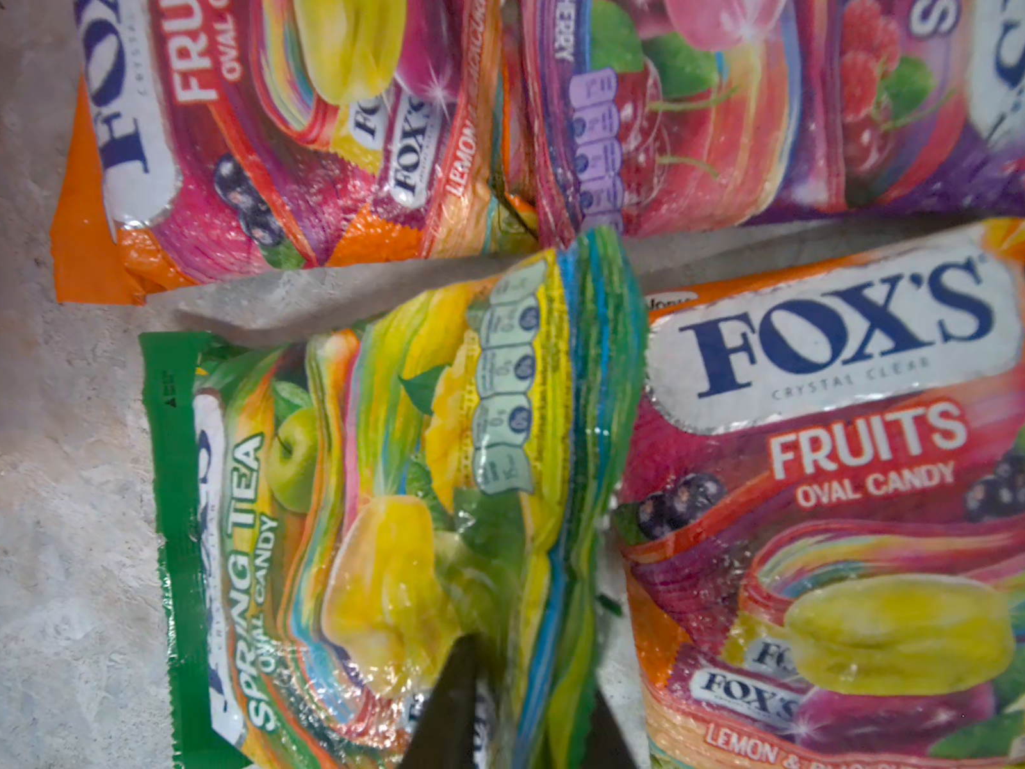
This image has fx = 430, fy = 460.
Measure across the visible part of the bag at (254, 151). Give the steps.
True size ≈ 14.3 cm
Edge pixels: (71, 151), (528, 151)
Apparent size = 528 - 71 = 457 px
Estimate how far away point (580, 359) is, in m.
0.075
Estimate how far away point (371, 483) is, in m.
0.098
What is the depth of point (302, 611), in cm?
10.7
